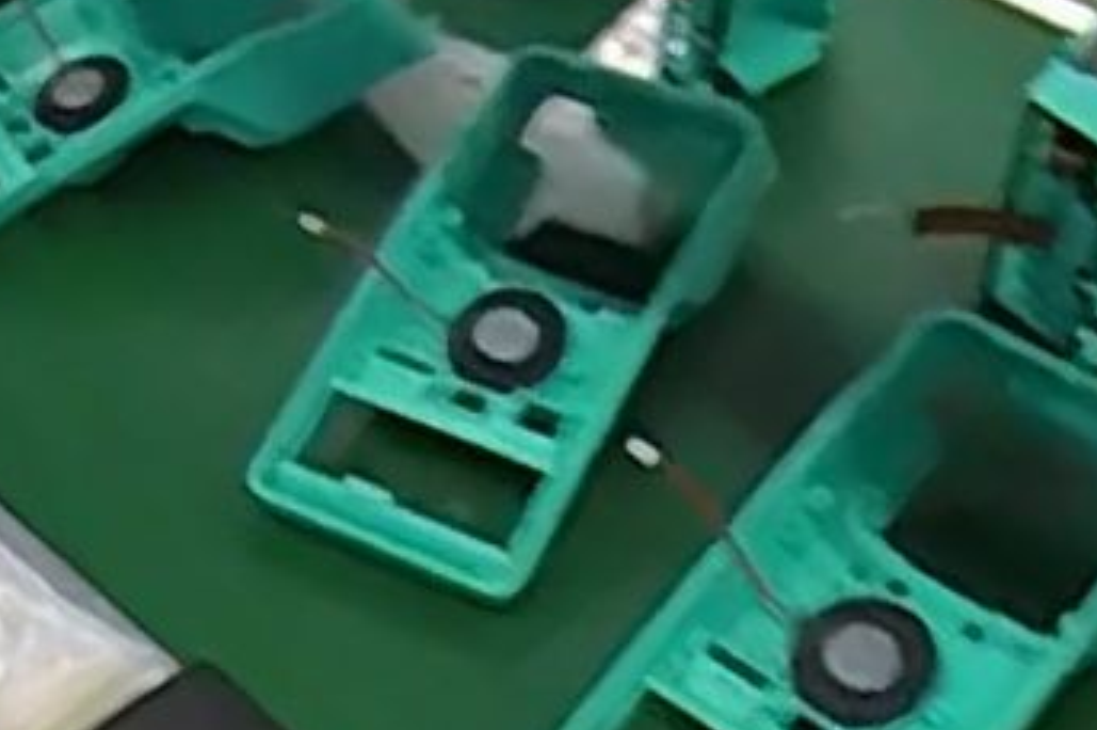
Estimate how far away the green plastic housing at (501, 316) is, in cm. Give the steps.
Edge pixels: (665, 85), (361, 551)
True span ≈ 16.1 cm
Span in the image = √((665 − 361)² + (551 − 85)²) = 556 px
Focal length ≈ 2130 px
Distance = focal length × true span ÷ span in the image = 2130 × 16.1 ÷ 556 = 61.7 cm
